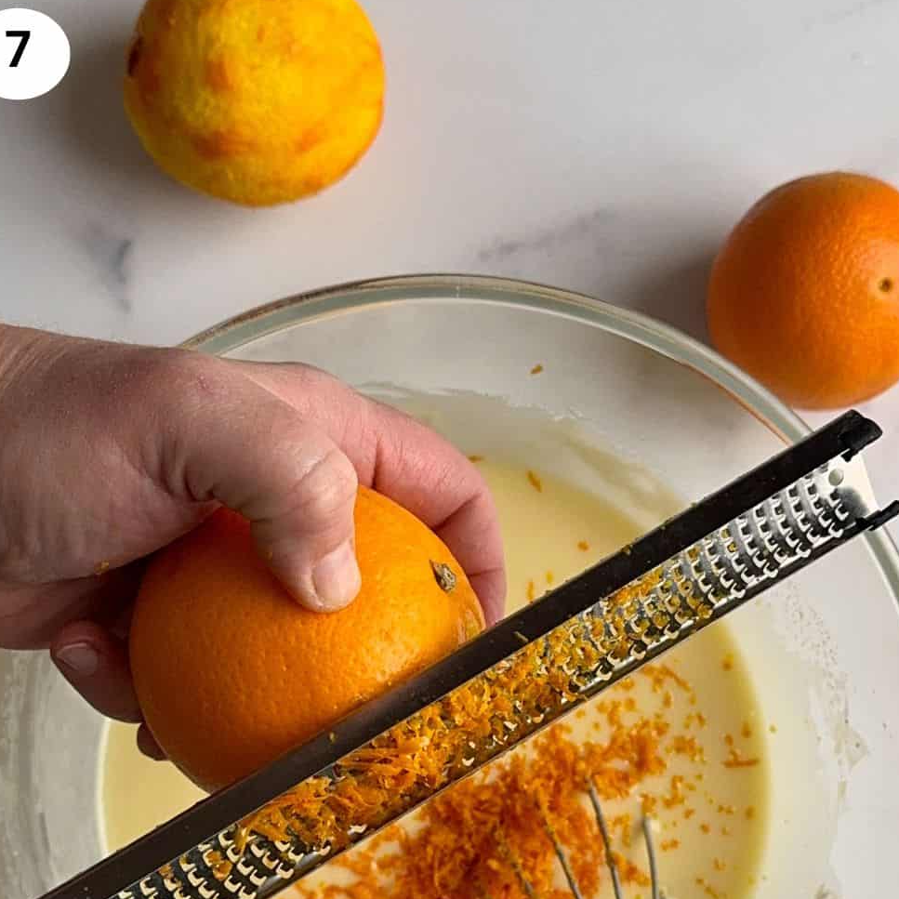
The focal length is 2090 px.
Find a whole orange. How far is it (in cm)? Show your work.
Pixel: (280, 648)
Edges: (138, 693), (465, 576)
Span in the image = √((465 - 138)² + (693 - 576)²) = 347 px
Physical span ≈ 7.6 cm
Distance = focal length · physical span / span in the image = 2090 · 7.6 / 347 = 45.8 cm
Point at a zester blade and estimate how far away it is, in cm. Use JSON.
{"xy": [433, 710], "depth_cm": 44.9}
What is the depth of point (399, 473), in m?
0.54
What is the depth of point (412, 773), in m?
0.46
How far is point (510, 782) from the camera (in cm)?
56.7
